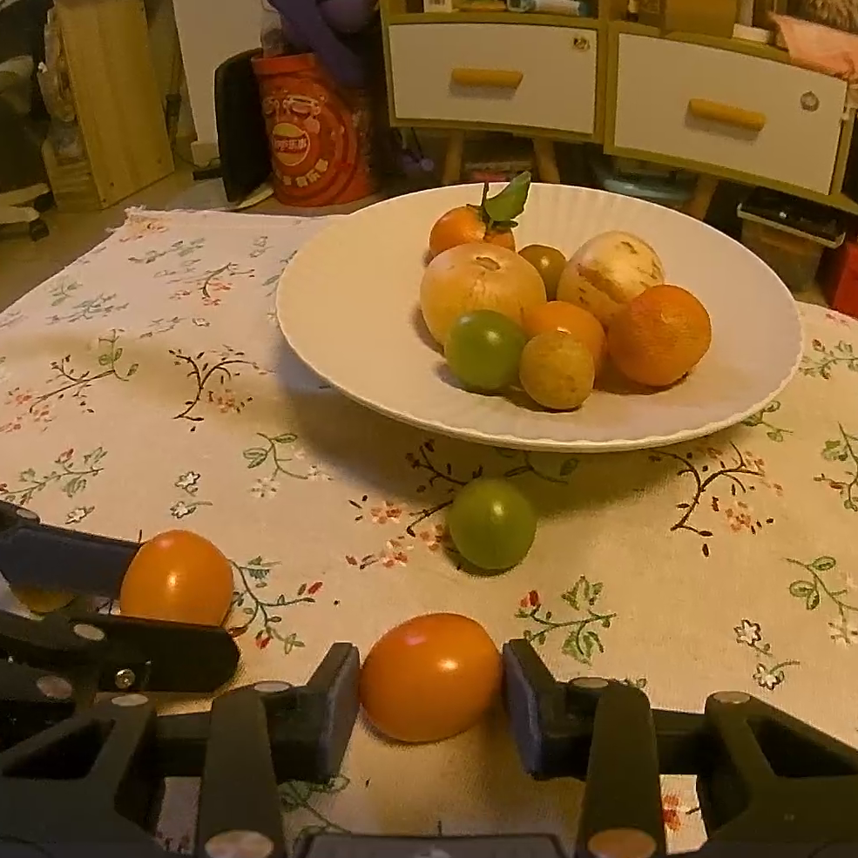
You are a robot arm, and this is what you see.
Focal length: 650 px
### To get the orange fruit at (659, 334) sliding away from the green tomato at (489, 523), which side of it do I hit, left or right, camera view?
left

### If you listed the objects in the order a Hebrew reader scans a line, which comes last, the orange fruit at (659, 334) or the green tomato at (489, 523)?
the green tomato

